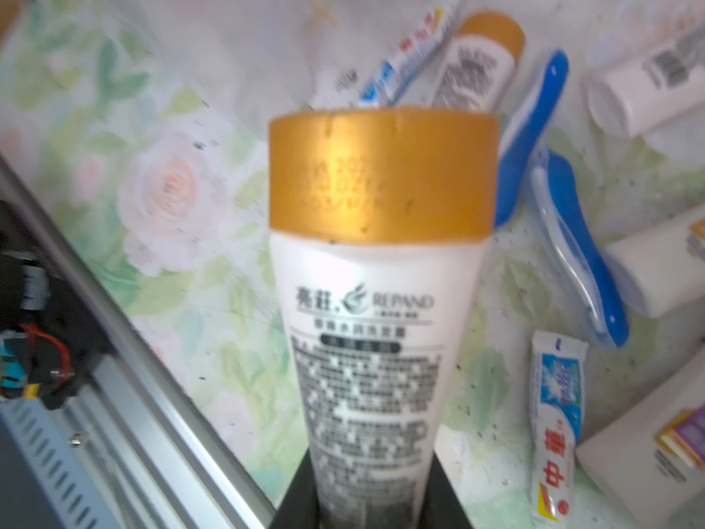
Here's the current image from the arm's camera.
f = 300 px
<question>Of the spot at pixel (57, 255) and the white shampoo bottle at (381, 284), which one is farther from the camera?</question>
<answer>The spot at pixel (57, 255).</answer>
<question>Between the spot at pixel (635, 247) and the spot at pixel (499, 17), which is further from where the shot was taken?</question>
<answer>The spot at pixel (499, 17).</answer>
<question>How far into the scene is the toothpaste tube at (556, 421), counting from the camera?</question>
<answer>Approx. 14.9 cm.</answer>
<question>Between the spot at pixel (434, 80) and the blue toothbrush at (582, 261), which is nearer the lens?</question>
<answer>The blue toothbrush at (582, 261).</answer>
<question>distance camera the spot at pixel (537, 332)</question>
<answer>Approx. 15.9 cm.</answer>
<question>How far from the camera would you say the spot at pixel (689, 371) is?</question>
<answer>Approx. 13.8 cm.</answer>
